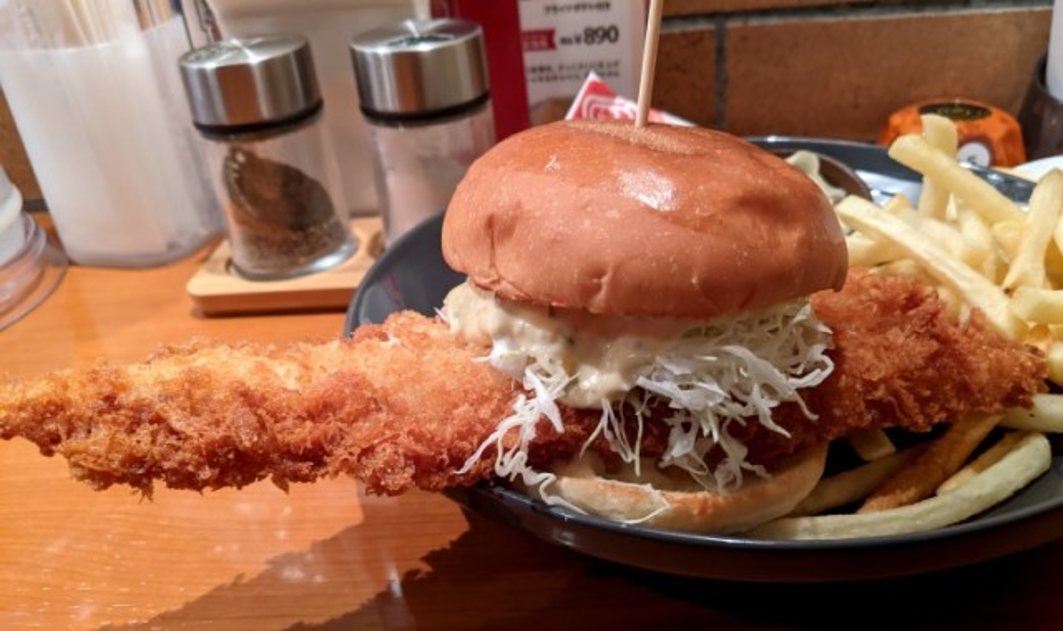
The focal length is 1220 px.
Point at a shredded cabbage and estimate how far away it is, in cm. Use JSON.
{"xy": [671, 379], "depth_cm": 32.2}
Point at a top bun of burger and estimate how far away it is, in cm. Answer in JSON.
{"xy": [641, 221], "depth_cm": 31.2}
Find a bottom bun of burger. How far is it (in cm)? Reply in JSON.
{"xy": [686, 495], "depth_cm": 31.8}
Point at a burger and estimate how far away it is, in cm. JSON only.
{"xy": [646, 311], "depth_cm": 31.3}
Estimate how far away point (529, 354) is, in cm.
33.1
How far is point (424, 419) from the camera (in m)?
0.327
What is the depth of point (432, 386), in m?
0.337
